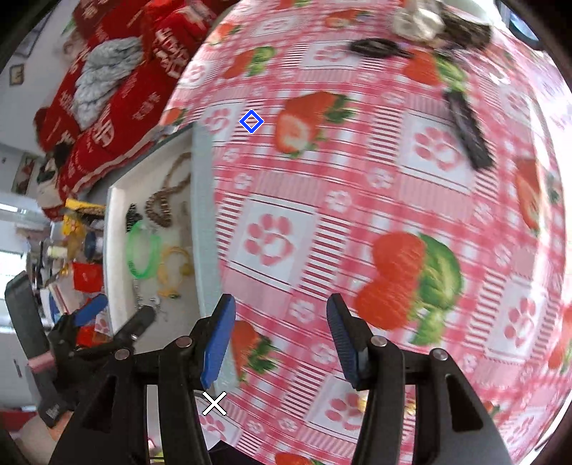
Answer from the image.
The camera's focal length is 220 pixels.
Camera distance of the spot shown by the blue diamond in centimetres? 22.1 centimeters
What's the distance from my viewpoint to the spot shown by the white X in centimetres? 19.9 centimeters
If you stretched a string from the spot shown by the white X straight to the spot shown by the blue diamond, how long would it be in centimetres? 32.9 centimeters
